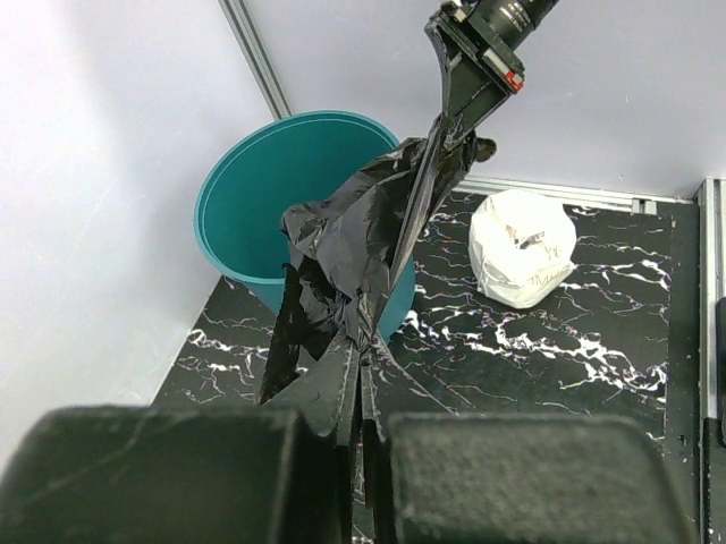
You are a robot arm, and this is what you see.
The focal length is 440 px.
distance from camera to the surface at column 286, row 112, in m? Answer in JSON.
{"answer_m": 0.847}
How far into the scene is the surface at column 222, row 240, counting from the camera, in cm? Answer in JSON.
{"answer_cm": 53.1}
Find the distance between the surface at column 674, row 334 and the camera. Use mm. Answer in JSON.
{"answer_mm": 588}
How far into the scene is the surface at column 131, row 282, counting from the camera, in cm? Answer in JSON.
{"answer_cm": 62.5}
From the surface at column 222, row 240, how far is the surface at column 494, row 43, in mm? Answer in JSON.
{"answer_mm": 358}
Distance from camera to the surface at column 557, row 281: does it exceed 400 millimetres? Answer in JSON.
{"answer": true}
